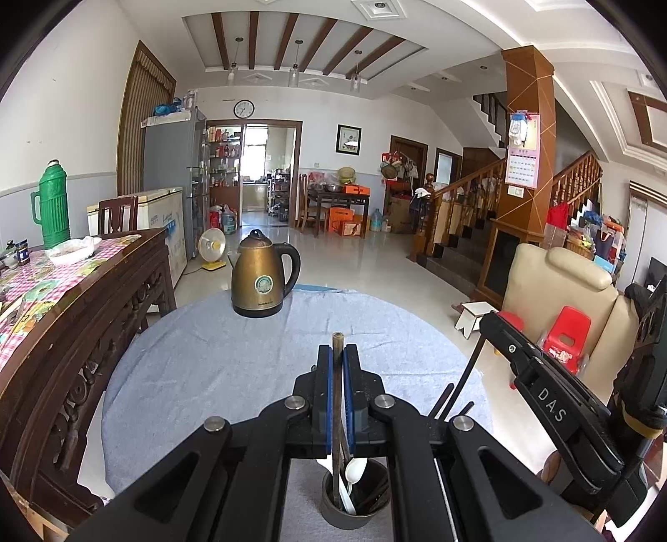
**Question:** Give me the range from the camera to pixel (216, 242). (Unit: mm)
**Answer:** It's roughly 2440 mm from the lens.

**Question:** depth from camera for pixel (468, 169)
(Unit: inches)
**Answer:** About 195.2 in.

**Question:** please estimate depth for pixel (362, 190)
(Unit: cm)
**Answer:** Roughly 404.5 cm.

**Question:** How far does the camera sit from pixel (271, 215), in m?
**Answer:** It's roughly 4.743 m from the lens.

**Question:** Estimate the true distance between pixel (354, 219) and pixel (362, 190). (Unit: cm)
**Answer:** My estimate is 57.4 cm.

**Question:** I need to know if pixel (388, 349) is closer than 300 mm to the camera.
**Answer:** no

